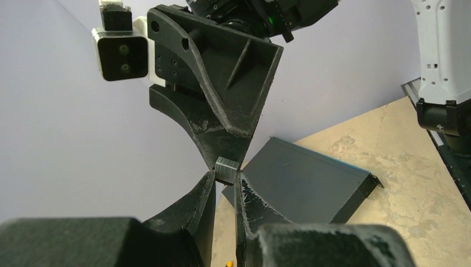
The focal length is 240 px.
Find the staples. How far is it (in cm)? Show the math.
Location: (226, 169)
Opposite edges: (221, 182), (229, 159)
Size in the image = √((229 − 221)² + (182 − 159)²) = 24 px
True size ≈ 1.4 cm
Depth = focal length × true size ÷ size in the image = 240 × 1.4 ÷ 24 = 14.0 cm
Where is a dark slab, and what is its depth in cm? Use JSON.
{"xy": [311, 183], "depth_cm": 62.6}
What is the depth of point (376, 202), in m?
0.52
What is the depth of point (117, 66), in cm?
21.2
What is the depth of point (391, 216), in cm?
47.9
